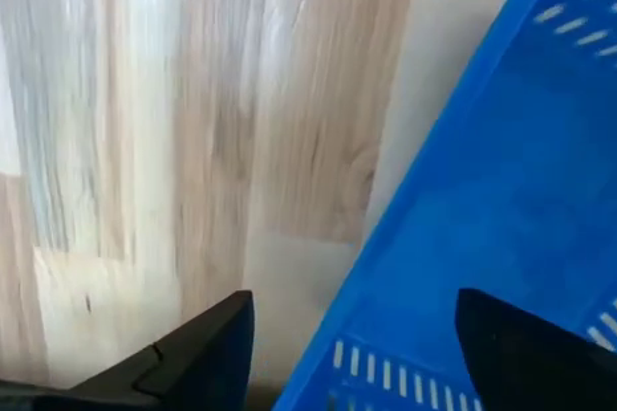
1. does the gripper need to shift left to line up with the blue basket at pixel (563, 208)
No.
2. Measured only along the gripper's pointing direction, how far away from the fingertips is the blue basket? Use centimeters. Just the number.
5.1
